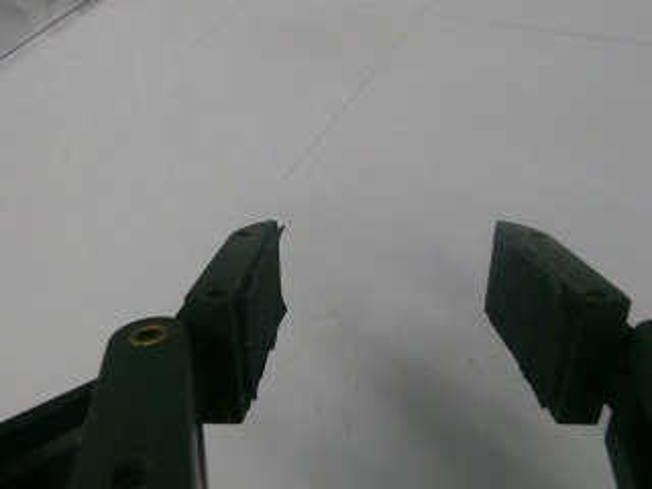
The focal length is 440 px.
**Pixel column 477, row 123: less than 10 cm from camera?
[1] No
[2] Yes**
1

**Pixel column 198, row 56: less than 10 cm from camera?
[1] Yes
[2] No**
2

**Pixel column 166, row 247: less than 10 cm from camera?
[1] Yes
[2] No**
2

**Pixel column 223, row 90: less than 10 cm from camera?
[1] Yes
[2] No**
2

**Pixel column 526, row 251: less than 4 cm from camera?
[1] Yes
[2] No**
2

